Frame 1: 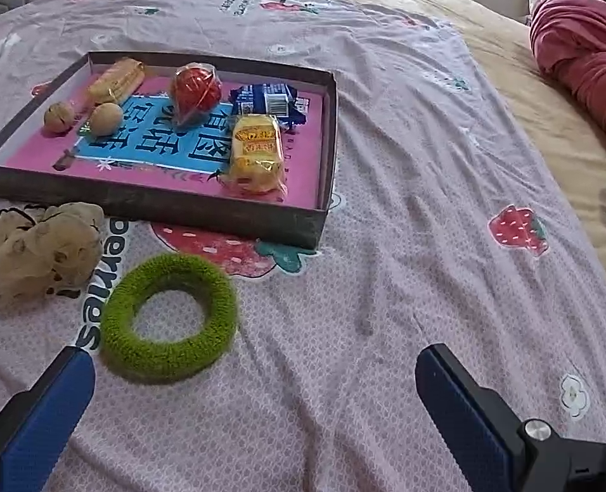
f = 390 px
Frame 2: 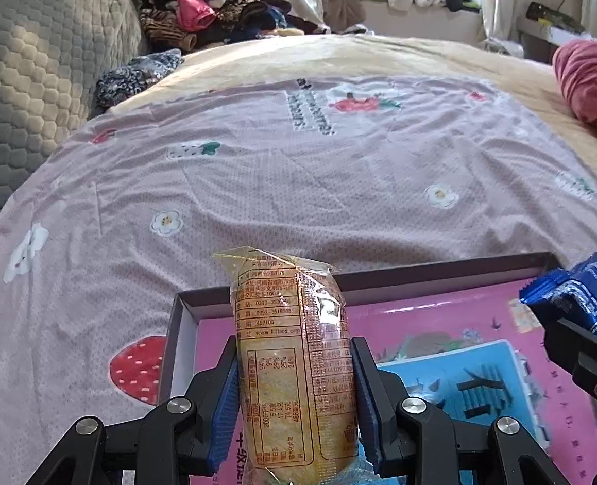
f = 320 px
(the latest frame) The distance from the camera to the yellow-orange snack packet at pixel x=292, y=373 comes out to 97 mm.
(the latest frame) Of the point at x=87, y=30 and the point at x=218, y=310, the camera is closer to the point at x=218, y=310.
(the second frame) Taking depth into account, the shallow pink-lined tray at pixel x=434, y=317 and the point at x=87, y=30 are 1196 mm apart.
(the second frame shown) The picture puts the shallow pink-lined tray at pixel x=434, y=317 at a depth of 211 mm.
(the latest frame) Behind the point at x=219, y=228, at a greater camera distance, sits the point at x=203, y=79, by 468 mm.
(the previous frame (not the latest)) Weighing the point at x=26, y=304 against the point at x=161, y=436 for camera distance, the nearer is the point at x=161, y=436.
